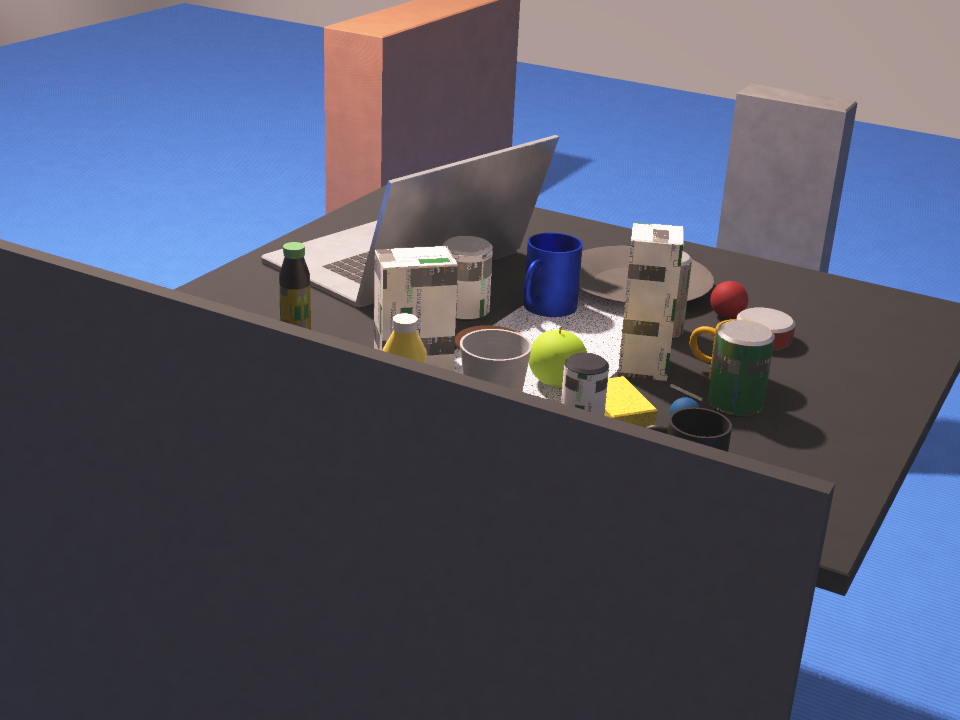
From where the picture was taken, the mug located at (552, 274) is about 6.4 feet away.
The distance between the lens and the box located at (650, 301) is 5.8 feet.
The can located at (472, 276) and the spot at (783, 458) differ in depth, and the closer of them is the spot at (783, 458).
Comparing the spot at (350, 267) with the spot at (649, 348), the object at greater depth is the spot at (350, 267).
The distance between the lens and the spot at (191, 99) is 19.1 feet.
From where the picture was taken, the spot at (357, 285) is about 6.7 feet away.
As the crow flies, the box located at (650, 301) to the can located at (472, 276) is 1.0 feet.
Of the two, the spot at (351, 293) and the spot at (742, 598), the one nearest the camera is the spot at (742, 598).
